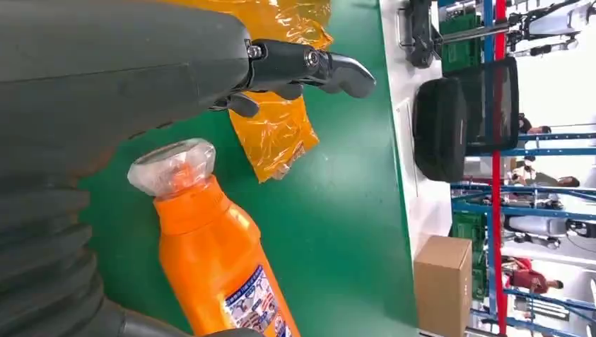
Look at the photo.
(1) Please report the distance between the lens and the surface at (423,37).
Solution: approximately 68.2cm
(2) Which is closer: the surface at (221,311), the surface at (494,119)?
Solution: the surface at (221,311)
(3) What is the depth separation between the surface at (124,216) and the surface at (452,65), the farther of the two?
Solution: approximately 168.4cm
